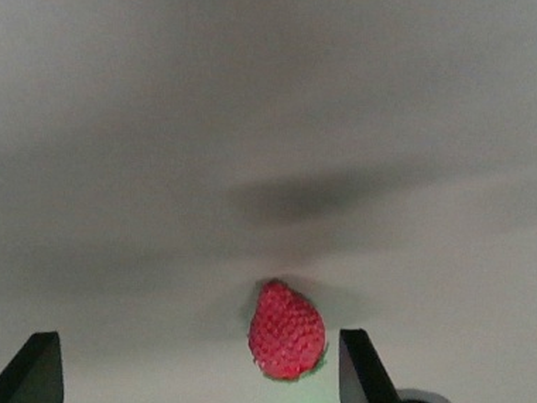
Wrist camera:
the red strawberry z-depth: 0.206 meters
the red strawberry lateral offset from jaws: Right by 0.030 meters
